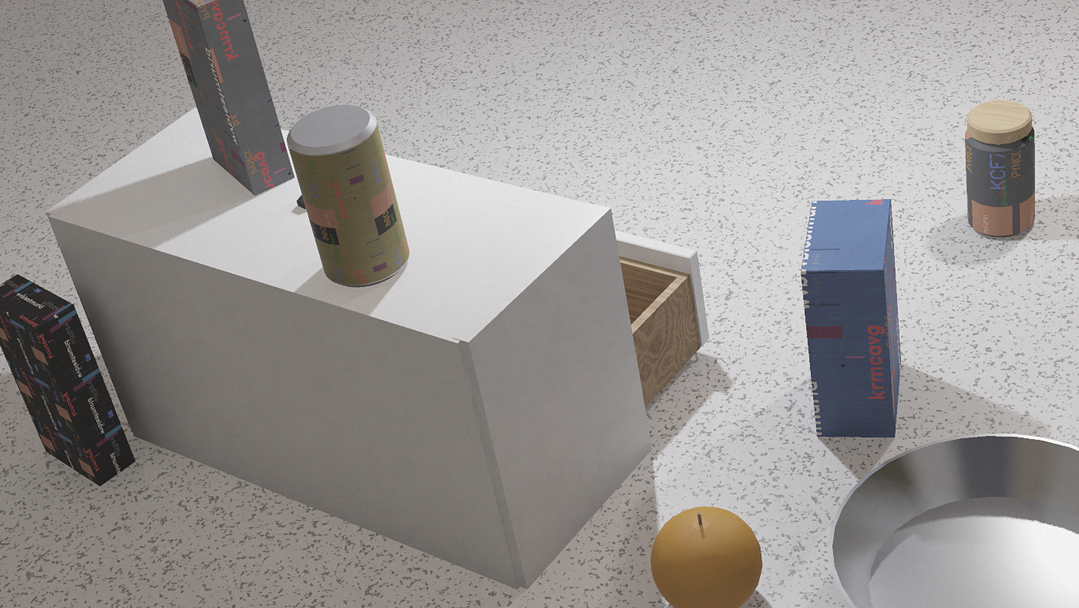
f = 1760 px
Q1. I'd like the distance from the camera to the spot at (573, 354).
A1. 134 cm

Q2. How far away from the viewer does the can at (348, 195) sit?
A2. 126 cm

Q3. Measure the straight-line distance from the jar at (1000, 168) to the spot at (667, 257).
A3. 32 cm

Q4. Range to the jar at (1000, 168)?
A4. 159 cm

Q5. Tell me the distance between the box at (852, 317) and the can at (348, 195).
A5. 41 cm

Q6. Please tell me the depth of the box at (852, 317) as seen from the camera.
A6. 137 cm

